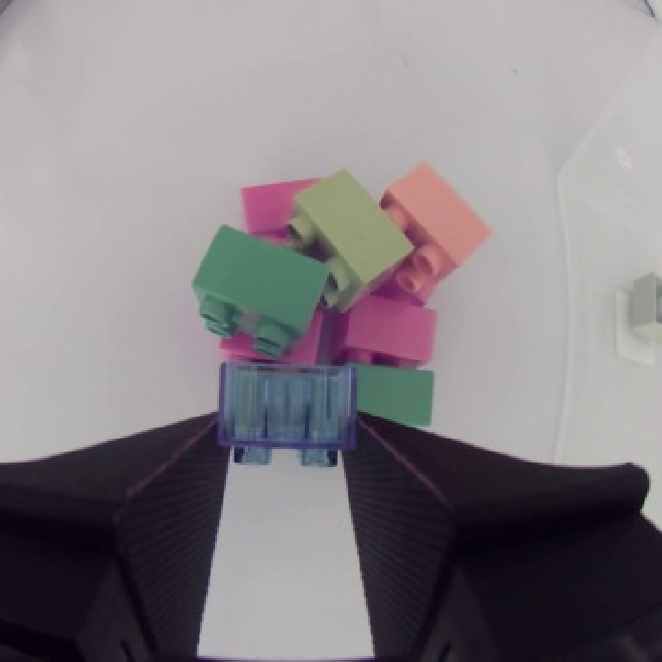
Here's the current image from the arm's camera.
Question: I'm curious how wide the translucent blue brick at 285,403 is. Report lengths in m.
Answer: 0.018 meters

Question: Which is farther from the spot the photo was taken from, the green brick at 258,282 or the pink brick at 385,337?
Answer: The pink brick

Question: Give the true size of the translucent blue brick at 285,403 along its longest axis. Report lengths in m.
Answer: 0.030 meters

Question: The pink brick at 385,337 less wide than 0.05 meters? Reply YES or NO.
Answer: YES

